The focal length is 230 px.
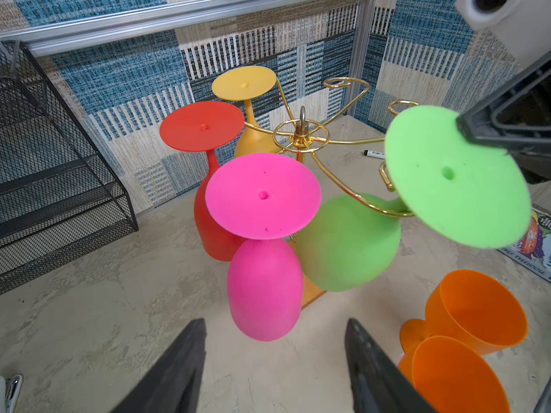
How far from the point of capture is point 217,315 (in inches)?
17.36

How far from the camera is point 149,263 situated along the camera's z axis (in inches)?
20.36

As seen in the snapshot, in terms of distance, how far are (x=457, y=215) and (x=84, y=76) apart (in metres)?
0.581

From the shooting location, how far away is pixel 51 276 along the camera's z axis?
1.677 feet

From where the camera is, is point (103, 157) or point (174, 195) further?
point (174, 195)

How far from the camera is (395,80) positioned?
2.365ft

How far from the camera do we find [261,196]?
0.154 meters

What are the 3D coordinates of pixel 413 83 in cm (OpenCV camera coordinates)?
(40.8, -34.4, 68.2)

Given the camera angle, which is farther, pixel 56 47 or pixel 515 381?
pixel 515 381

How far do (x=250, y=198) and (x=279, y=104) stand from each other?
0.637m

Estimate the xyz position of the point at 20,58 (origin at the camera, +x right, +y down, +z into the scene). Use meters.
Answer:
(-0.363, -0.197, 0.317)

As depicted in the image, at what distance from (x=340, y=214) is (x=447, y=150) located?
91 mm

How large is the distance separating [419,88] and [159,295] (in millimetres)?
847

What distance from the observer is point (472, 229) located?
0.101 metres

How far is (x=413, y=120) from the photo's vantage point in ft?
0.388

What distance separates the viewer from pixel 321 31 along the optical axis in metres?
0.658

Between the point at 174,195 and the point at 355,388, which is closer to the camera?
the point at 355,388
